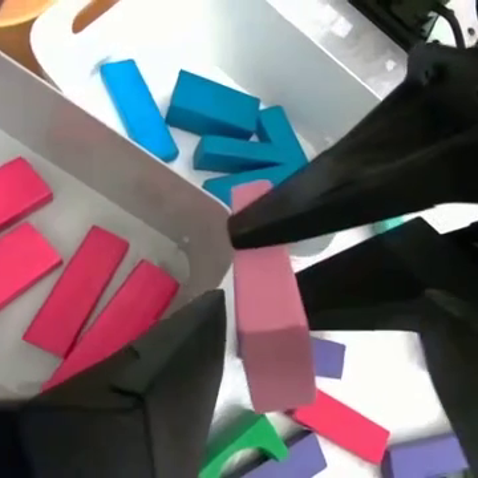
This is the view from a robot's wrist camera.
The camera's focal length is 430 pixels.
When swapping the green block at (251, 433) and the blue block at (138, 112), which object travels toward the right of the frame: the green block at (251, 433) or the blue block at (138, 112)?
The blue block

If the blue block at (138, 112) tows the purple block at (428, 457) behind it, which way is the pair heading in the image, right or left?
Left

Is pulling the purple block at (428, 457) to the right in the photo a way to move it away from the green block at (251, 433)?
Yes

